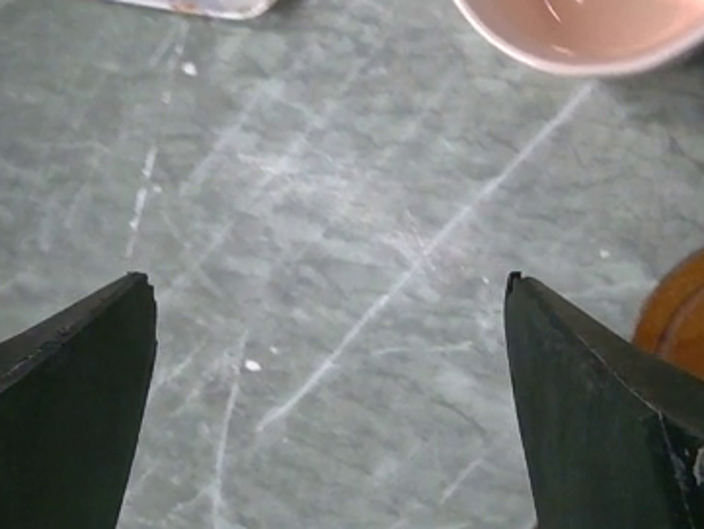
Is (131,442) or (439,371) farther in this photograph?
(439,371)

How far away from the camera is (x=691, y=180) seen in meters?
0.273

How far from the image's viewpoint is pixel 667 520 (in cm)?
7.2

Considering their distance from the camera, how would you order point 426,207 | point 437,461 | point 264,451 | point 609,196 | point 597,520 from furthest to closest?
point 264,451, point 437,461, point 426,207, point 609,196, point 597,520

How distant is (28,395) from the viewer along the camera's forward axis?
95mm

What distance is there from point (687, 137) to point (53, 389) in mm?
239

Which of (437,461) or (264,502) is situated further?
(264,502)

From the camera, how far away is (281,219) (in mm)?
348

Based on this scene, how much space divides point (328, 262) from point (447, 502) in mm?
116

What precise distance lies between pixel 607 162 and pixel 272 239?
0.496ft

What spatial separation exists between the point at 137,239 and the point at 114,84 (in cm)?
7.7

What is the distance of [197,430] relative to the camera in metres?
0.394

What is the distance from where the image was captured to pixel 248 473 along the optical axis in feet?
1.263

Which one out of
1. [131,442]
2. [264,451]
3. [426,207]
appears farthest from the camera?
[264,451]

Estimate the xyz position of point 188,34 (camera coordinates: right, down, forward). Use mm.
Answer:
(-76, -107, 349)

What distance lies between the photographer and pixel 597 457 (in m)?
0.093

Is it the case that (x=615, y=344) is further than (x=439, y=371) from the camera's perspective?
No

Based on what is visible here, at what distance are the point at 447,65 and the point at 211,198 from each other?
130 mm

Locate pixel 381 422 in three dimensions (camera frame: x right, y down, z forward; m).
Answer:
(0.013, 0.069, 0.347)

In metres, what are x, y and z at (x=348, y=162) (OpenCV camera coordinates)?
(-0.002, -0.044, 0.328)

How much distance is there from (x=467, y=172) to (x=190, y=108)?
13.7 centimetres

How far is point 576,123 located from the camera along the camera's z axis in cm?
28.5

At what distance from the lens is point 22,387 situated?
93mm
